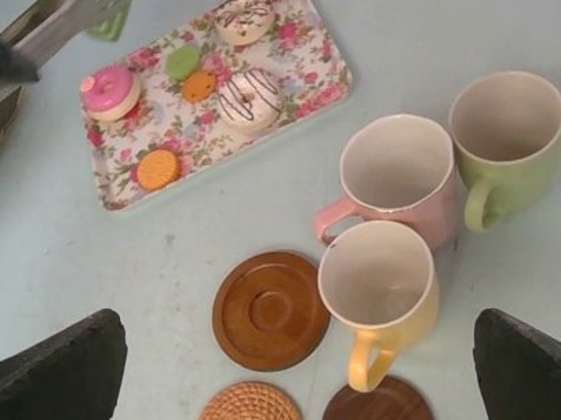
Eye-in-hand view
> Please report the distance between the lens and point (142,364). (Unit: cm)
55.1 cm.
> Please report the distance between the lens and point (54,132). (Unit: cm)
74.2 cm.
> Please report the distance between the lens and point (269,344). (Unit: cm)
50.9 cm.
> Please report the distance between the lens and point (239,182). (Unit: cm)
61.2 cm.
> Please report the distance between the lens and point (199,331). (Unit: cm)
54.7 cm.
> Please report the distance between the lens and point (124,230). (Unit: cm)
63.3 cm.
